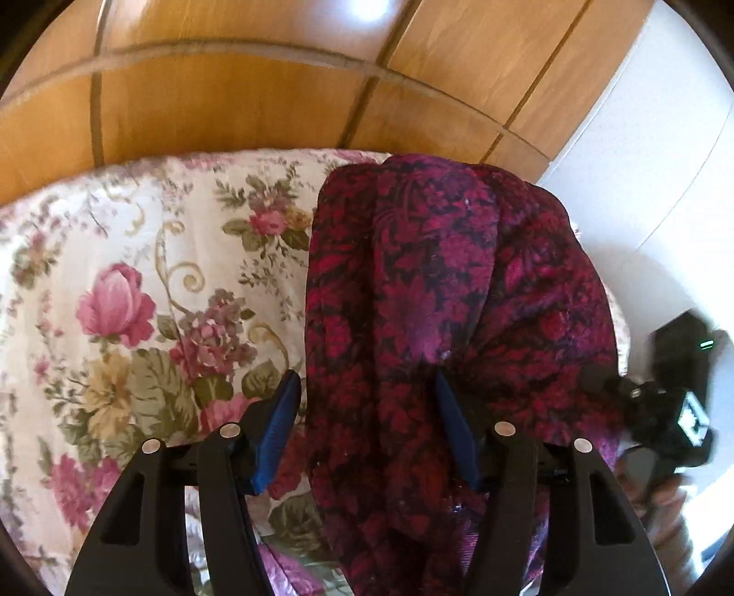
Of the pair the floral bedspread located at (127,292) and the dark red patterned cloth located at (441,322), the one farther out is the floral bedspread.
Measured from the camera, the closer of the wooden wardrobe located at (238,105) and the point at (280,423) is the point at (280,423).
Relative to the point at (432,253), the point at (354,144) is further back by thirty-two centimetres.
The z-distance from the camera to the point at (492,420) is seven centimetres.
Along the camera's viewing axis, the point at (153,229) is eighteen centimetres out.
